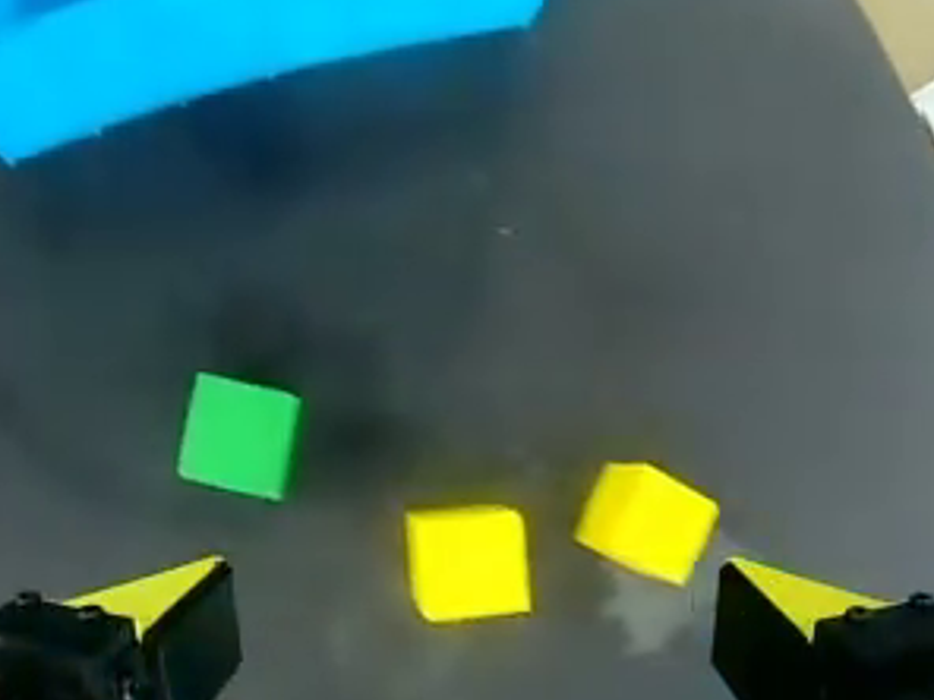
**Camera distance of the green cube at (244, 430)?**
17.4 cm

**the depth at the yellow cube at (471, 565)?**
17.9 cm

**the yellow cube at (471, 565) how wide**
3.4 cm

